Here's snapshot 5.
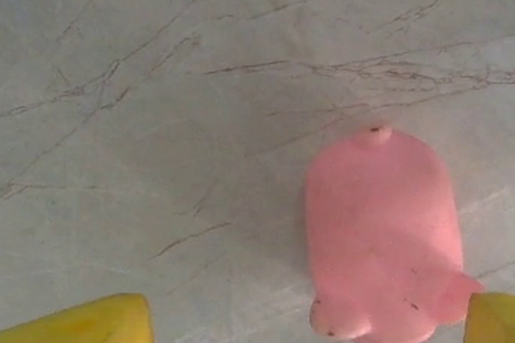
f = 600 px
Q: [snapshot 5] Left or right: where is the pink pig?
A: right
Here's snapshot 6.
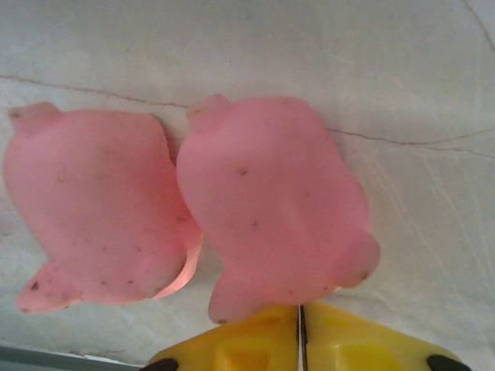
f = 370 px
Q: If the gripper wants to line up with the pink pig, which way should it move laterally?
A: left
